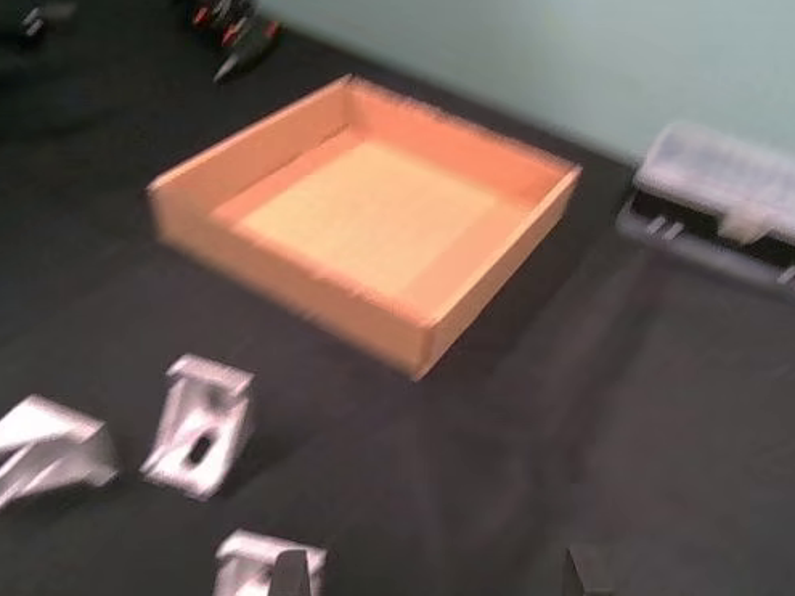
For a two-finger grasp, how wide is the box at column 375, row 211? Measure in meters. I'd estimate 0.206 m.
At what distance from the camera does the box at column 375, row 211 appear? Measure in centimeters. It's roughly 44.9 cm from the lens.
